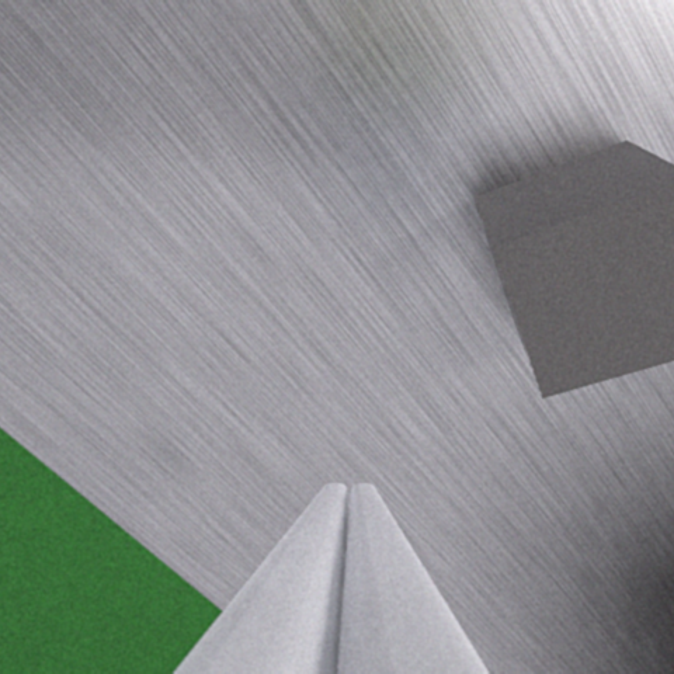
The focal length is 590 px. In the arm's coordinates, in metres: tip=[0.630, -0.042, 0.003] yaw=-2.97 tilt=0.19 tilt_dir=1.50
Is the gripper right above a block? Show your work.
Block: pixel (604, 266)
Going straight down, the gripper lands at: (369, 330)
Gap right in the image ~ 0.055 m
Gap up in the image ~ 0.039 m
Image right, in the arm's axes = (cos(yaw), sin(yaw)) = (cos(-2.97), sin(-2.97)) = (-0.985, -0.171)
Image up, in the arm's axes = (-sin(yaw), cos(yaw)) = (0.171, -0.985)
Move = gap right * image right + gap up * image up = 0.055 * (-0.985, -0.171) + 0.039 * (0.171, -0.985) = (-0.048, -0.048) m
Goal = tip + move = (0.630, -0.042) + (-0.048, -0.048) = (0.582, -0.090) m
Distance to move = sqrt((-0.048)**2 + (-0.048)**2) = 0.068 m
Lined up (within 0.02 m)? 0.068 >= 0.02, so no
